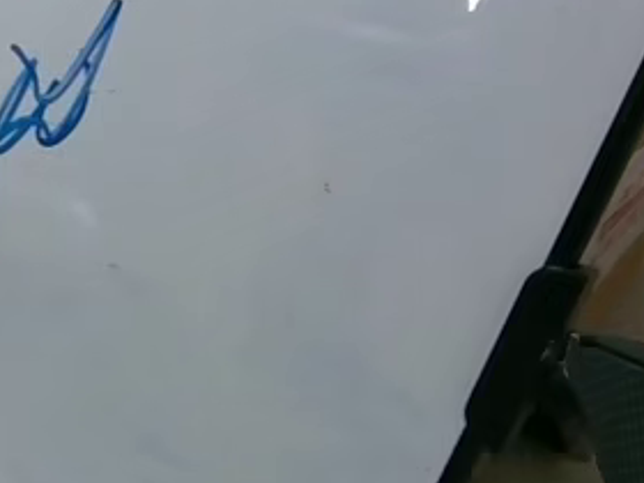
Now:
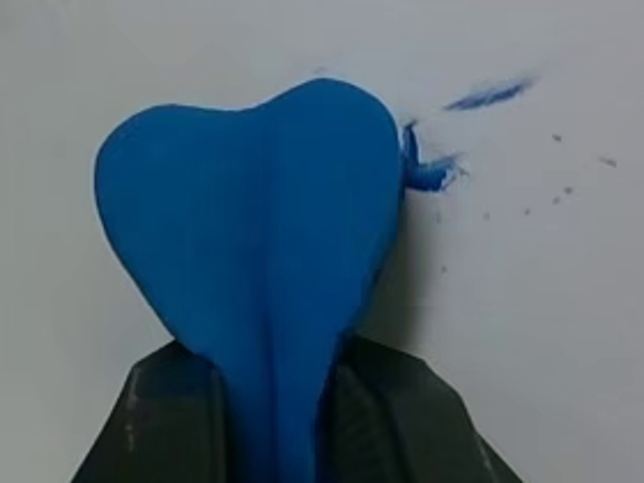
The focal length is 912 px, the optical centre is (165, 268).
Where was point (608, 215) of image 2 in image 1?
[159, 129]
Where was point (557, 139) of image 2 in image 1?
[128, 105]
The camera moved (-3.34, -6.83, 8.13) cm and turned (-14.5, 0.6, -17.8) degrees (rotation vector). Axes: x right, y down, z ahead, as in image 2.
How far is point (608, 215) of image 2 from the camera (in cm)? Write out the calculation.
In image 1: (159, 129)
Lens distortion: small
Without the rotation = (159, 129) rotated by (14.5, -0.6, 17.8) degrees = (232, -114)
Shift in x = 232 - 608 = -376 px
Pixels from centre = 232 - 165 = 67 px
Depth = (focal length * move right - pixels from centre * move ahead) / shift = (912 * (-3.34) - 67 * 8.13) / (-376) = (-3046.08 - 544.71) / (-376) = -3590.79 / (-376) = 9.5 cm
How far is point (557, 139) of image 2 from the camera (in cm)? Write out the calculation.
In image 1: (128, 105)
Lens distortion: small
Without the rotation = (128, 105) rotated by (14.5, -0.6, 17.8) degrees = (209, -152)
Shift in x = 209 - 557 = -348 px
Pixels from centre = 209 - 165 = 44 px
Depth = (focal length * move right - pixels from centre * move ahead) / shift = (912 * (-3.34) - 44 * 8.13) / (-348) = (-3046.08 - 357.72) / (-348) = -3403.8 / (-348) = 9.8 cm
